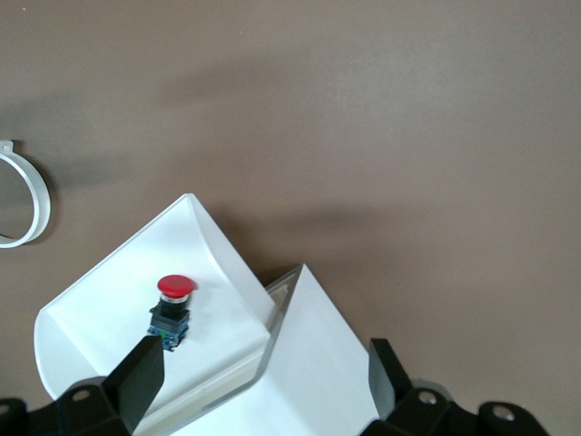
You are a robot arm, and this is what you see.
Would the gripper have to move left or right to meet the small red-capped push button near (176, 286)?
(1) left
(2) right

1

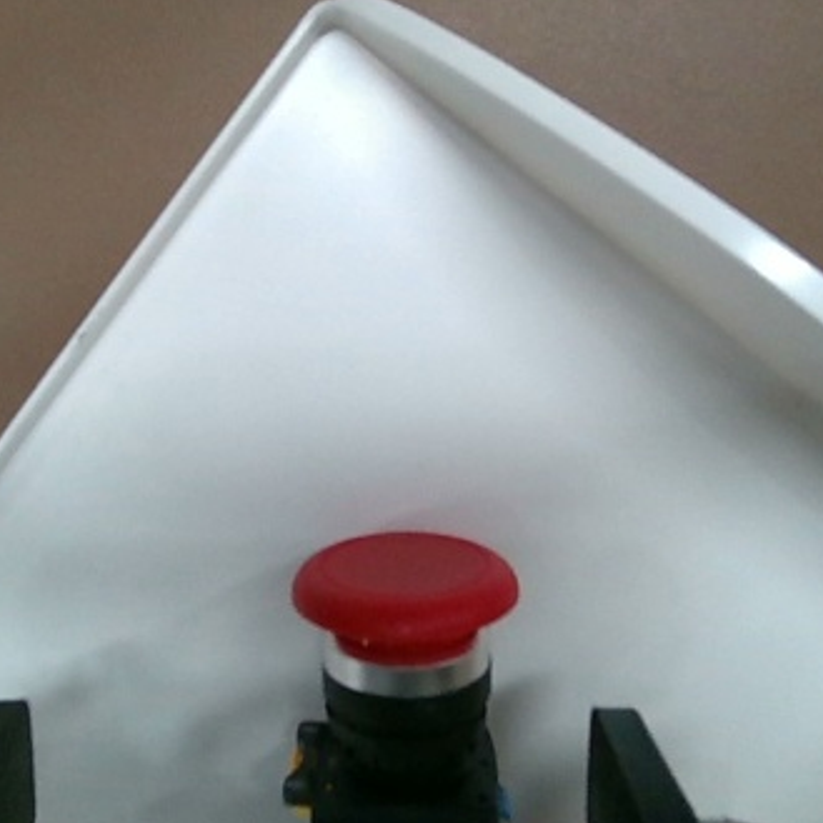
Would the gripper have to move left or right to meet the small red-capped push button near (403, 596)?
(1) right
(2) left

1

